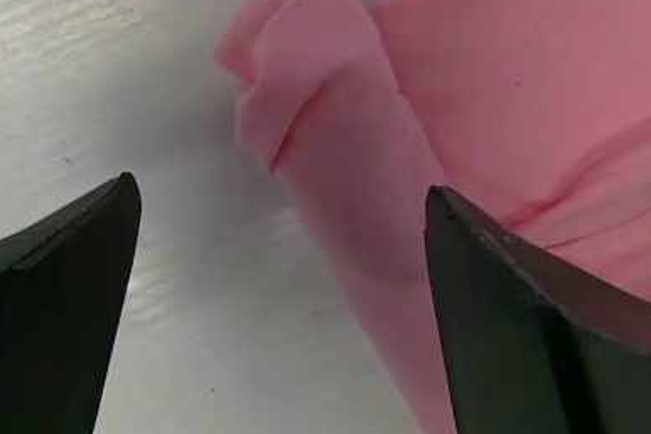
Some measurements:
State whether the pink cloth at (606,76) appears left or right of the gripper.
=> Right
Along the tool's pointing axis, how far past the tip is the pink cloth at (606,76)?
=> Around 7.0 centimeters
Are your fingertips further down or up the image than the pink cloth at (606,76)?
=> Down
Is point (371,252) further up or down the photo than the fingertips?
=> Down
